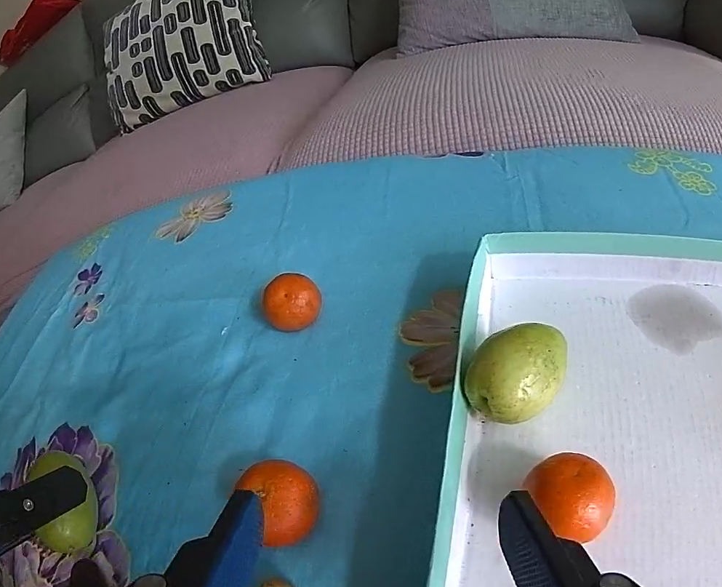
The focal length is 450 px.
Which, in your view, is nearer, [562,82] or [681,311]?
[681,311]

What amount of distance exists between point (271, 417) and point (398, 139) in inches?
12.78

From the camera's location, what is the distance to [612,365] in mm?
188

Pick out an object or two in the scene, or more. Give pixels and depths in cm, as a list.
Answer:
- teal tray (452, 465): 15.3 cm
- green fruit (518, 372): 16.3 cm
- pink-covered sofa (525, 101): 42.6 cm
- orange (572, 494): 12.6 cm

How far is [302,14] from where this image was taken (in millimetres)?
828

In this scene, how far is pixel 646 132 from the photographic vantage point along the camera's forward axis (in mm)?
354

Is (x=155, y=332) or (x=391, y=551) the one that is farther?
(x=155, y=332)

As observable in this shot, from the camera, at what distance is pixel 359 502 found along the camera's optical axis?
17.7 centimetres

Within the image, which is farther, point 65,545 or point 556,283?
point 556,283

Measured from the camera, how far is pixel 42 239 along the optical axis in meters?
0.655

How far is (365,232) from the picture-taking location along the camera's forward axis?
318 mm

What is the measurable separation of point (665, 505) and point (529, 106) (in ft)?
1.322

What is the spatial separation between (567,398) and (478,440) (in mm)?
47

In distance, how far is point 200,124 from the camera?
69.1 centimetres

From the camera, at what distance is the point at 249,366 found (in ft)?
0.849

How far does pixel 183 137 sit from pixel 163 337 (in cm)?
49.6

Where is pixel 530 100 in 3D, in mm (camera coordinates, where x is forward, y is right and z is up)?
(424, 175, 215)

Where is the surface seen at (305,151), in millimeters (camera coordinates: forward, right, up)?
(505, -64, 169)
